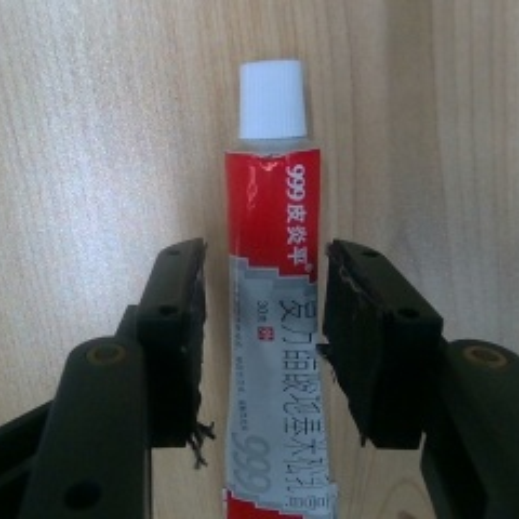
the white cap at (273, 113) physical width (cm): 1.1
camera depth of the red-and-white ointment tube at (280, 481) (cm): 10.2
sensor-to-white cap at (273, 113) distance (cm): 8.4
